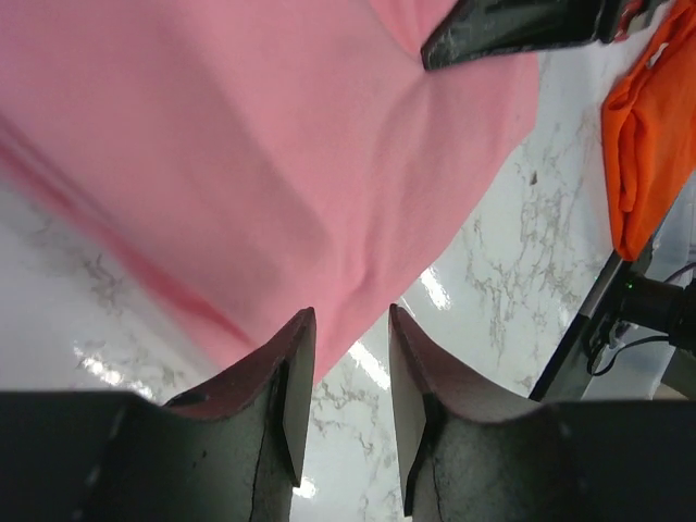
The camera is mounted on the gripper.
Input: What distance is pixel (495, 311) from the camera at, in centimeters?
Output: 36.0
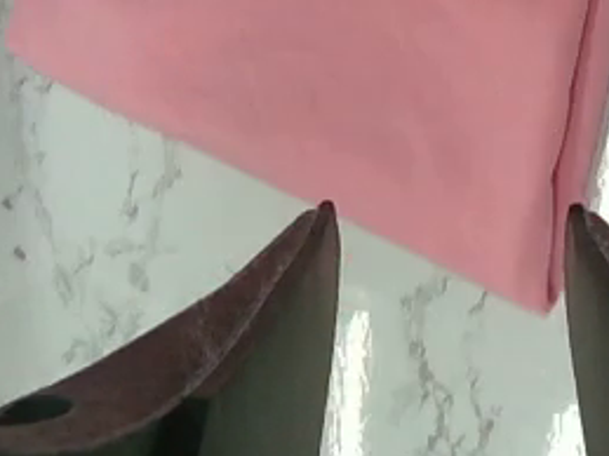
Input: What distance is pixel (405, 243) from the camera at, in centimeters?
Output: 26.8
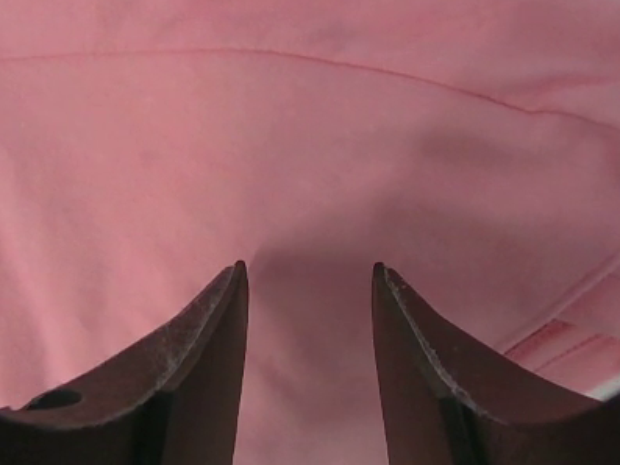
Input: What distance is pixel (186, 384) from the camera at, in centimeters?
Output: 8.3
